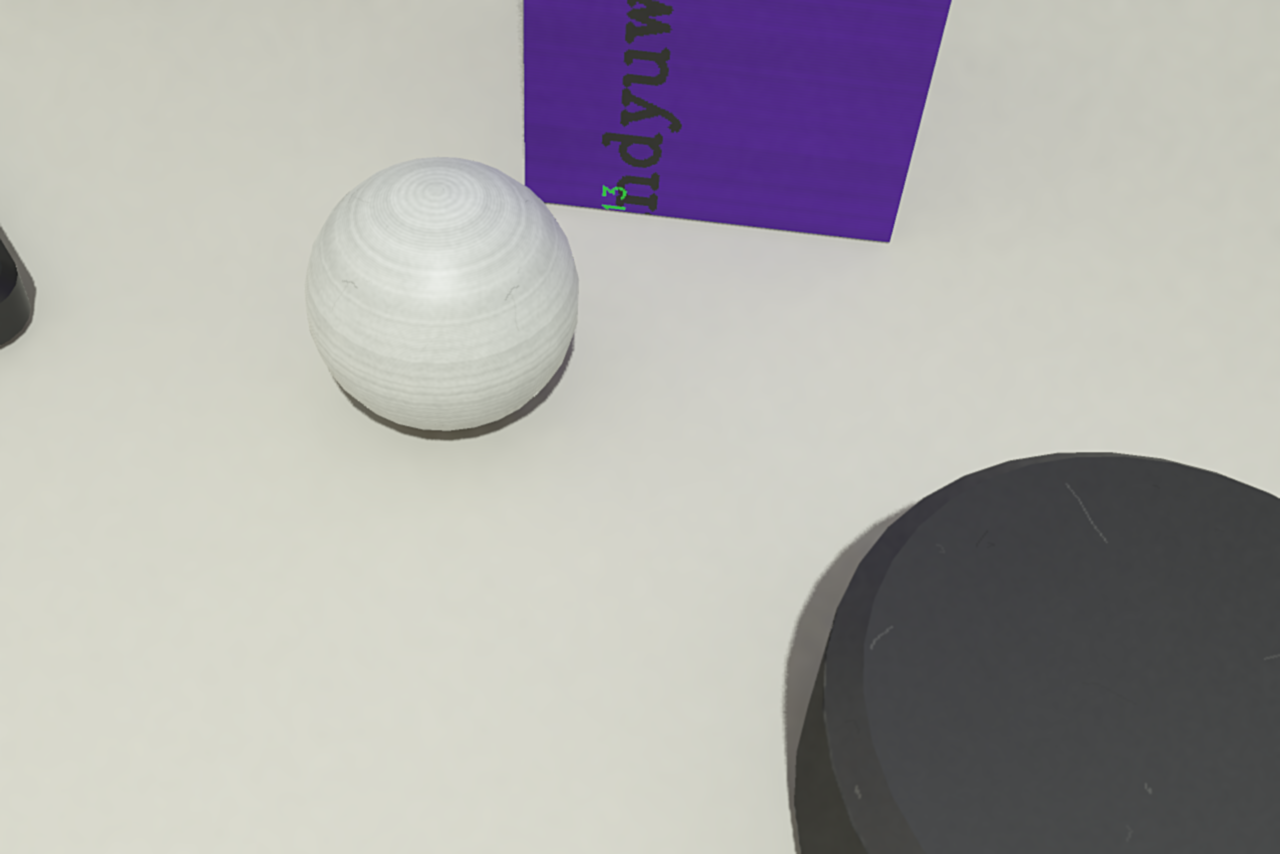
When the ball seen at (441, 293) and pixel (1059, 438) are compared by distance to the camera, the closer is the ball seen at (441, 293).
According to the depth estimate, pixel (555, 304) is 219 mm from the camera.
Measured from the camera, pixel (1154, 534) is 190 mm away.
